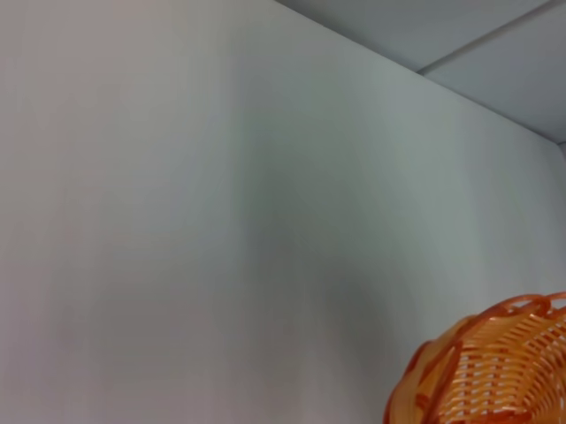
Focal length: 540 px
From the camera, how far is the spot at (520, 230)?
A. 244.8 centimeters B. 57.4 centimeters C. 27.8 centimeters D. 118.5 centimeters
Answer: B
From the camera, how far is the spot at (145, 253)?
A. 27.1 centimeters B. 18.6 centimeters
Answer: A
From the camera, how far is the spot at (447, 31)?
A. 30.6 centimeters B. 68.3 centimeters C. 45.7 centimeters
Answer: C
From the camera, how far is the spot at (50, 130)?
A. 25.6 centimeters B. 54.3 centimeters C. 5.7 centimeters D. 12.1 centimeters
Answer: A
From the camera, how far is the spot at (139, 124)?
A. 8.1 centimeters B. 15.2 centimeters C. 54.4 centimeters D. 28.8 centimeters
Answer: D
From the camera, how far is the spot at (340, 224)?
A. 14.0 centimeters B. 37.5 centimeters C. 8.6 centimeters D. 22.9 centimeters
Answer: B
